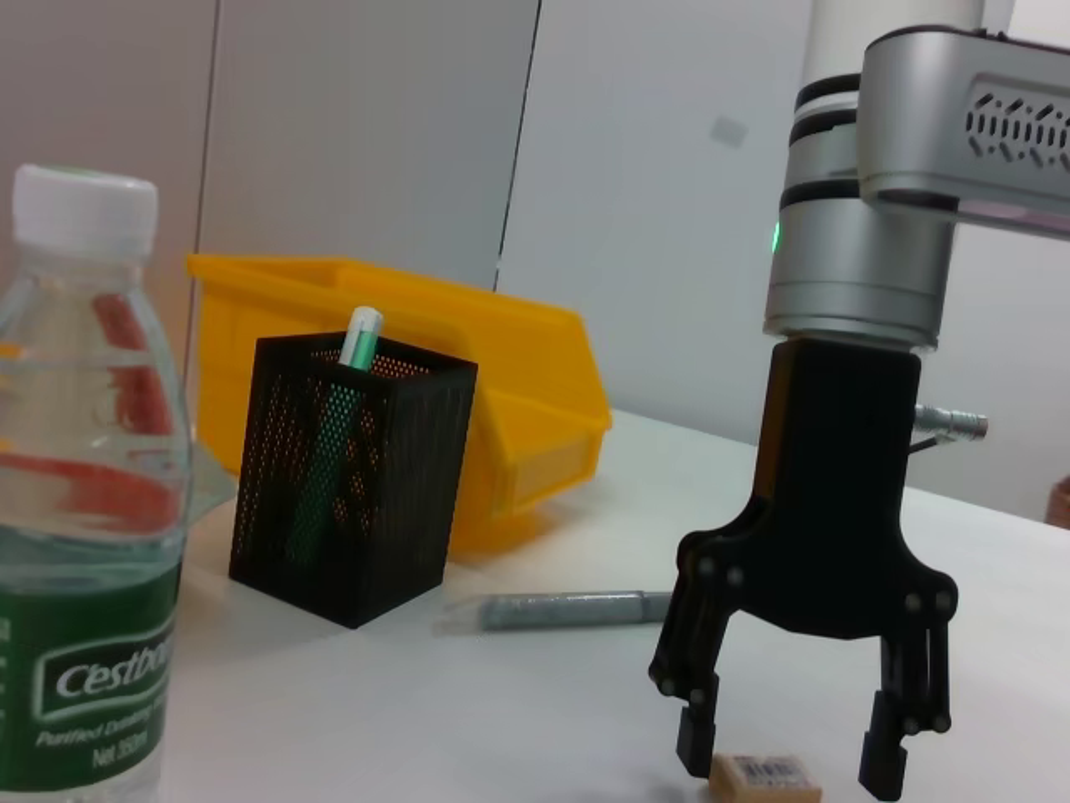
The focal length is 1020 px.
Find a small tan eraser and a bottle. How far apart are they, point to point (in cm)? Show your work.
Small tan eraser: pixel (764, 777), depth: about 34.3 cm
Bottle: pixel (82, 551), depth: about 23.7 cm
Offset across the image: about 20.3 cm
Depth offset = 34.3 - 23.7 = 10.6 cm
Straight-line distance = sqrt(offset across the image^2 + depth offset^2) = sqrt(20.3^2 + 10.6^2) = 22.9 cm
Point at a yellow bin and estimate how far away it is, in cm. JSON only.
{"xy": [502, 368], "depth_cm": 63.2}
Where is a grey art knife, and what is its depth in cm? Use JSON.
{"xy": [560, 614], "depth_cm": 46.0}
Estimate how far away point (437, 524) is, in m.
0.47
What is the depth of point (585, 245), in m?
0.98
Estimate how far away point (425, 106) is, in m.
0.86
